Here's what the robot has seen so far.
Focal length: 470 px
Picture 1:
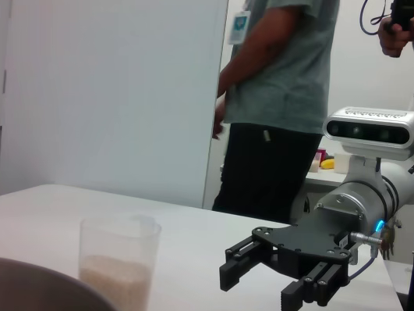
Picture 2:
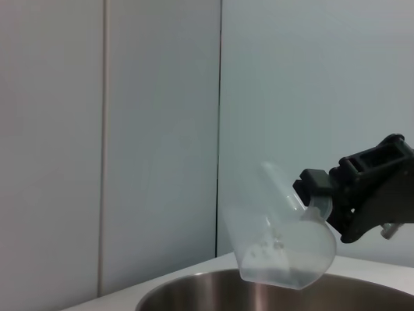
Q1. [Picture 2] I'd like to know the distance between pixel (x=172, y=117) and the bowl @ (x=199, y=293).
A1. around 0.445 m

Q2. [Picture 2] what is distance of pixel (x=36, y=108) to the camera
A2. around 0.533 m

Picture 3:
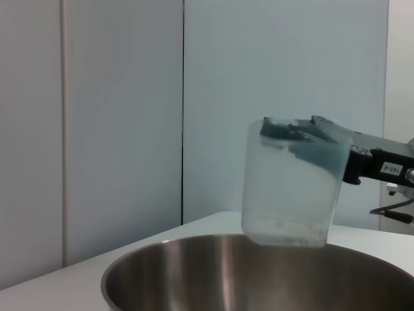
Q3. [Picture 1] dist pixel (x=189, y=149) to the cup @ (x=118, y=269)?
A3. around 0.482 m

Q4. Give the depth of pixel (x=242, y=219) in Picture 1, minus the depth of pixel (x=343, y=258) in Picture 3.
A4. 0.387 m

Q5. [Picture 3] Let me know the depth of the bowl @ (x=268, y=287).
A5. around 0.407 m

